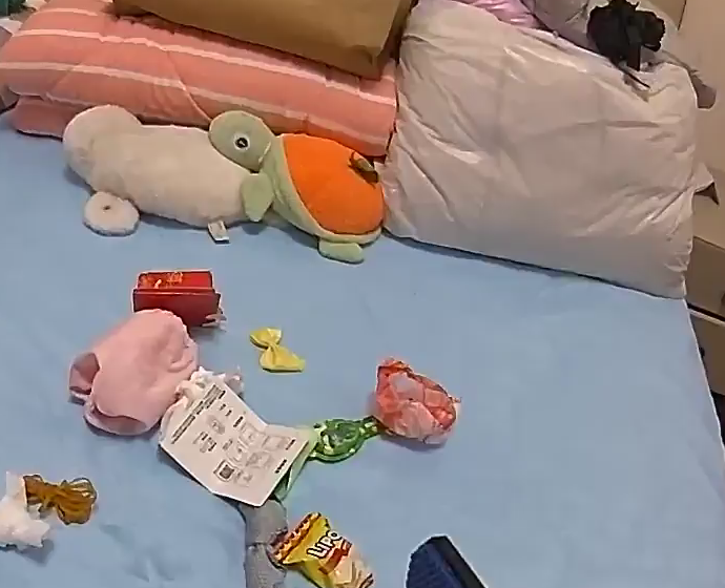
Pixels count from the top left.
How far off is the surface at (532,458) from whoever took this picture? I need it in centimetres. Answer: It's 67.0 cm away.
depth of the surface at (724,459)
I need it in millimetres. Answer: Approximately 740 mm.
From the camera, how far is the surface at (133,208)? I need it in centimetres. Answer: About 80.3 cm.
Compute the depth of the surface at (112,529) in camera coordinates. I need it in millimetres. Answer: That's 501 mm.
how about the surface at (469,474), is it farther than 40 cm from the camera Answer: yes
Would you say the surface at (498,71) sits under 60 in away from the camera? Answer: yes
